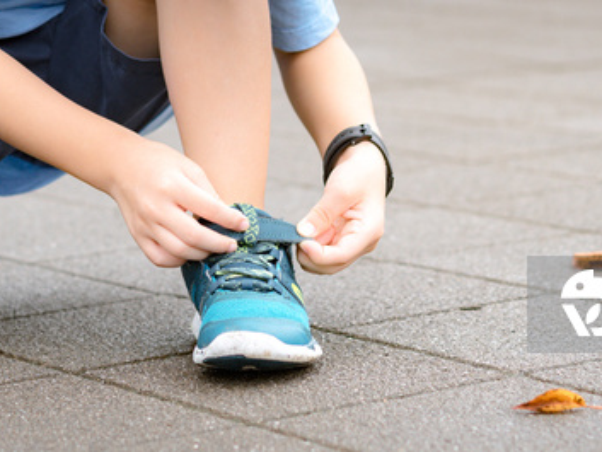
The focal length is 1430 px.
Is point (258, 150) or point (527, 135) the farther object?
point (527, 135)

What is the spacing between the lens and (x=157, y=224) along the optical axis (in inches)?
75.5

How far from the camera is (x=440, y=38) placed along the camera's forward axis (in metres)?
6.81

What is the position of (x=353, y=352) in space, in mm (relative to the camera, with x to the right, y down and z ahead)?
(77, 184, 2089)

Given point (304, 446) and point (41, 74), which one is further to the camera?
point (41, 74)

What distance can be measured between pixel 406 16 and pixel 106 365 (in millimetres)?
5975

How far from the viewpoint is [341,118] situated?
2.24 meters

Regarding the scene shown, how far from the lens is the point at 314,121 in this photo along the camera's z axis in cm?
230

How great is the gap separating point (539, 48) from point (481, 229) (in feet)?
11.4

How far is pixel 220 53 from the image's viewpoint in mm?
2072

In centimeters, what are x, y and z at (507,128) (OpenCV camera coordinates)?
(62, -29, 434)

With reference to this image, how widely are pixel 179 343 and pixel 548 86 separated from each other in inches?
130

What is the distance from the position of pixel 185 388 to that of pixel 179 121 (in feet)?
1.37

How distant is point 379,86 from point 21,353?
10.8 ft

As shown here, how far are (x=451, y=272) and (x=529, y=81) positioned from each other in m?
2.84

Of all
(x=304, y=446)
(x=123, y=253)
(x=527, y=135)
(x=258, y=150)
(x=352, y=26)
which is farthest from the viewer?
(x=352, y=26)

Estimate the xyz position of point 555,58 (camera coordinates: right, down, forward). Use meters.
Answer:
(1.06, -0.70, 5.98)

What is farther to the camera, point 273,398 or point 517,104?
point 517,104

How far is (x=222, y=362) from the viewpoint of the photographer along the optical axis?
190 cm

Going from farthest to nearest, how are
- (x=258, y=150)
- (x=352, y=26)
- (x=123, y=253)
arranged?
(x=352, y=26) → (x=123, y=253) → (x=258, y=150)

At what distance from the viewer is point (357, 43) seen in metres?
6.57

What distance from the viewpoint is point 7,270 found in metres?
2.75

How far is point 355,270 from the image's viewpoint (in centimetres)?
267
